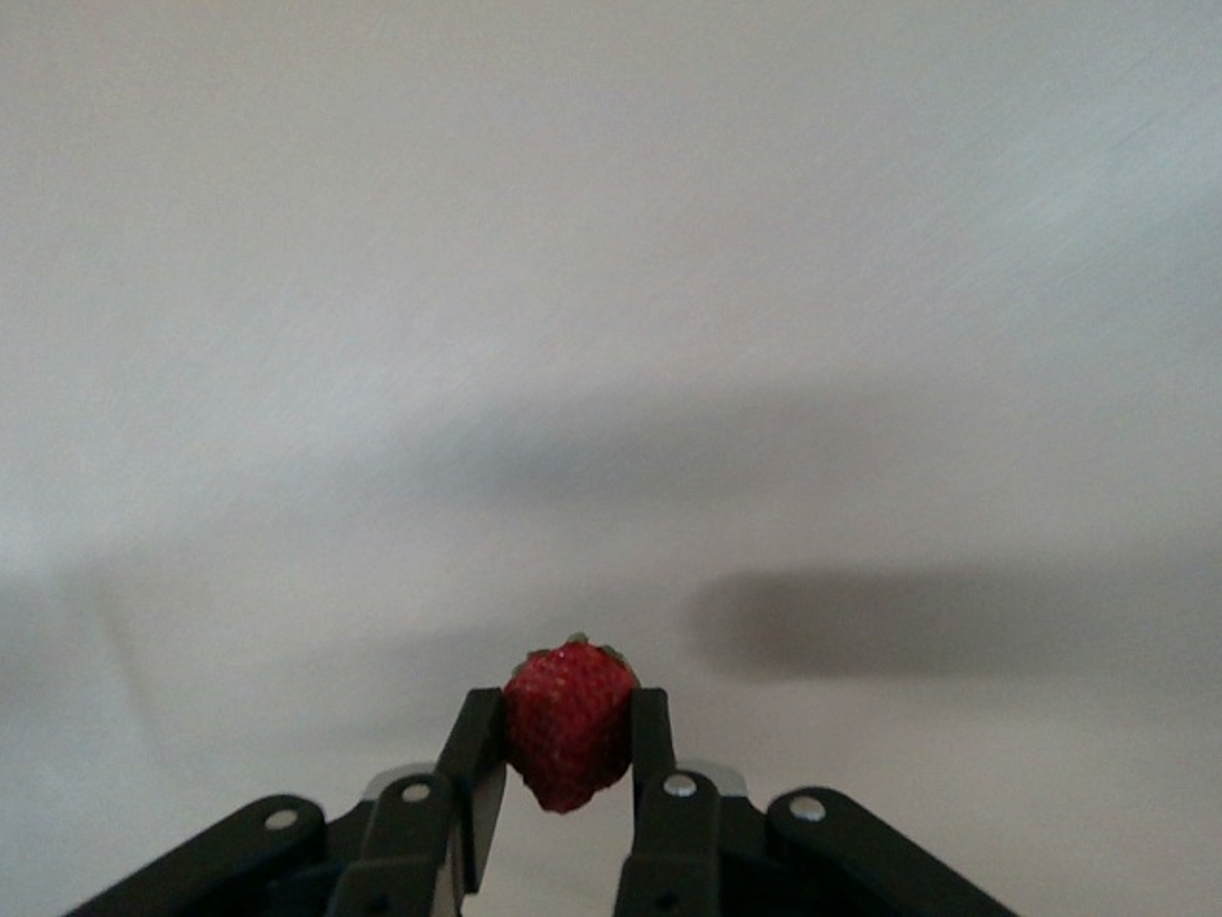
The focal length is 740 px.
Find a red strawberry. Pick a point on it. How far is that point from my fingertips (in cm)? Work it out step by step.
Where the fingertips would meet: pixel (567, 730), depth: about 16.4 cm
Red strawberry: pixel (569, 692), depth: about 14.7 cm
Forward = object depth - fingertip depth = 14.7 - 16.4 = -1.7 cm
Right of the fingertips: about 0.2 cm
Down from the fingertips: about -1.4 cm
Total distance = sqrt(forward^2 + right^2 + down^2) = sqrt((-1.7)^2 + 0.2^2 + (-1.4)^2) = 2.2 cm
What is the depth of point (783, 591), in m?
0.198
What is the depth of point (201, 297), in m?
0.241
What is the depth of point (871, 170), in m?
0.175
